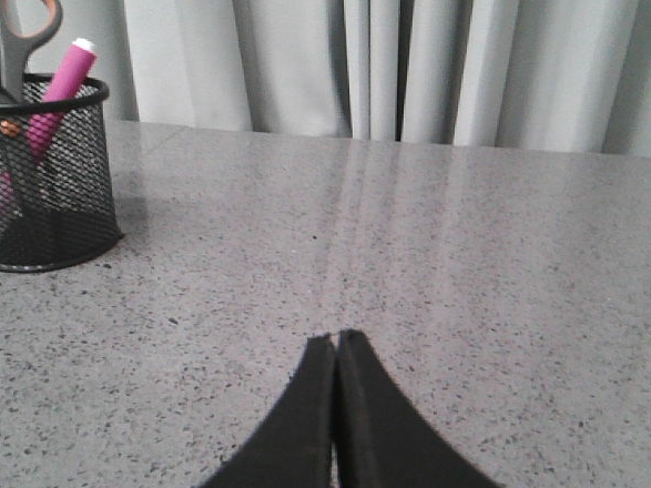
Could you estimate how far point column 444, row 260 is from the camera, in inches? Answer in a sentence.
The camera depth at point column 444, row 260 is 13.6 inches.
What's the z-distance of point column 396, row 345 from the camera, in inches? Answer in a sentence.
The camera depth at point column 396, row 345 is 10.4 inches.
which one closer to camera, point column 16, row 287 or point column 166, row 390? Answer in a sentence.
Comparing how far point column 16, row 287 and point column 166, row 390 are from the camera, the nearer is point column 166, row 390.
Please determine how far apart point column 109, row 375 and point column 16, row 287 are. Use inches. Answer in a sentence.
The distance separating point column 109, row 375 and point column 16, row 287 is roughly 4.0 inches.
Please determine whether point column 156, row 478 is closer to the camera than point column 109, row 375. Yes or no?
Yes.
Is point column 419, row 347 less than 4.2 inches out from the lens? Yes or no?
No.
